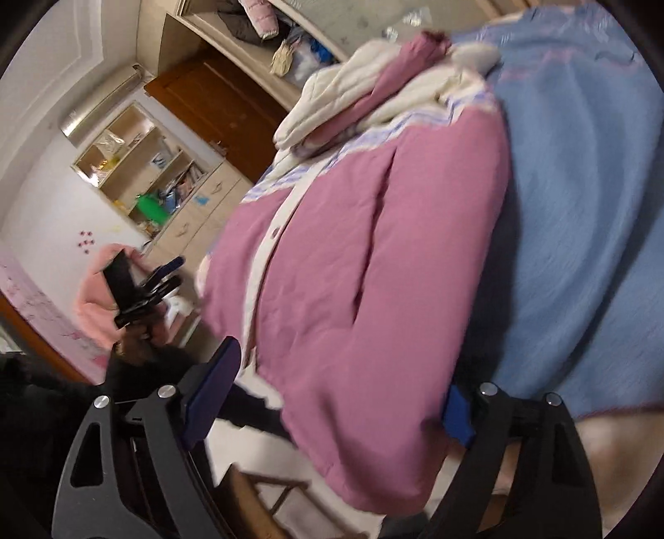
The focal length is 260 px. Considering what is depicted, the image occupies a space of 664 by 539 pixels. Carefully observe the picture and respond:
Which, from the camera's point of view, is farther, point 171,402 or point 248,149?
point 248,149

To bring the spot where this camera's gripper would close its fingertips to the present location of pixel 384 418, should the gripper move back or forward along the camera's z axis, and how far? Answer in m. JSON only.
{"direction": "back", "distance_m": 0.024}

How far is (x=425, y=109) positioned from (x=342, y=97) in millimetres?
114

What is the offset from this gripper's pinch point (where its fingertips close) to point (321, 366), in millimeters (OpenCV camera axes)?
(-6, 25, 26)

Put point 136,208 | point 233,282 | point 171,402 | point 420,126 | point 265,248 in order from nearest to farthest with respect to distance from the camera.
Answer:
point 171,402 → point 420,126 → point 265,248 → point 233,282 → point 136,208

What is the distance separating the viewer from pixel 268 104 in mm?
2124

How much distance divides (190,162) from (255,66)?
1.044 meters

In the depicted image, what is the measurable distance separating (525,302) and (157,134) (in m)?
2.682

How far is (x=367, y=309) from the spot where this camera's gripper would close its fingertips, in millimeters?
29

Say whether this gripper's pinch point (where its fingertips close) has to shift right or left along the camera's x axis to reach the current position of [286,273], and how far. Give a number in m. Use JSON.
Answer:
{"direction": "left", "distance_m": 0.040}

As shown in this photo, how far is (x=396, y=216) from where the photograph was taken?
0.498 feet

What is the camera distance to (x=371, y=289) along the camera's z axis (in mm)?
146

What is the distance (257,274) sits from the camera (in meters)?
0.305

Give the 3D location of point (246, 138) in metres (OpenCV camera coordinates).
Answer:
(-0.757, -1.212, 2.037)

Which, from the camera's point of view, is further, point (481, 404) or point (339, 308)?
point (339, 308)

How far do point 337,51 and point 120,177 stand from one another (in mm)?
2016

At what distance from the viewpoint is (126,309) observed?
33.2 centimetres

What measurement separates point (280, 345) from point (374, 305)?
0.116 metres

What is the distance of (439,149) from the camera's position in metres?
0.147

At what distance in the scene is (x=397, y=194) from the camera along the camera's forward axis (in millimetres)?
161

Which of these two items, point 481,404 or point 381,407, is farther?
point 381,407

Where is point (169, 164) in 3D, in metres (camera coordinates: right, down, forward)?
(-1.367, -0.910, 1.757)

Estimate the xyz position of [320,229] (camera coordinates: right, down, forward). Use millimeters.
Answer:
(-8, -35, 217)

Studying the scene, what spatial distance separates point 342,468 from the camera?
10.8 centimetres

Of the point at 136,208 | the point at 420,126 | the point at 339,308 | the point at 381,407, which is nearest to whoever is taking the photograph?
the point at 381,407

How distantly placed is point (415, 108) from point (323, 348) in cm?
25.4

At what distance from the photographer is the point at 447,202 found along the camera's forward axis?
0.125 m
